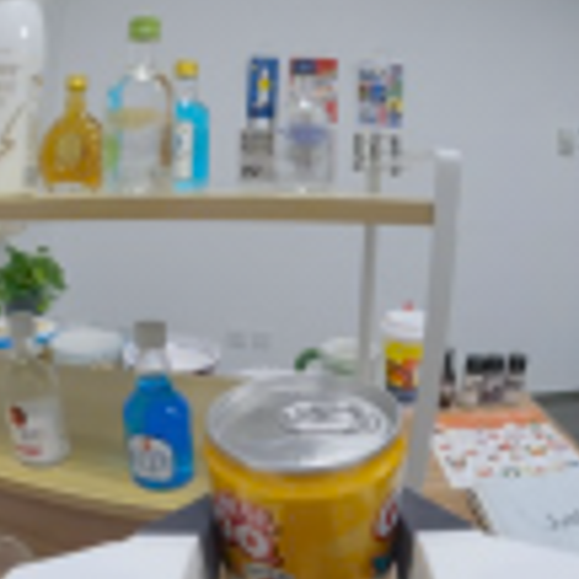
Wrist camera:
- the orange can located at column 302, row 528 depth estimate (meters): 0.09
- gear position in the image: gear not found
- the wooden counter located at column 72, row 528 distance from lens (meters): 0.40
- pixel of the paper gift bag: no paper gift bag in view
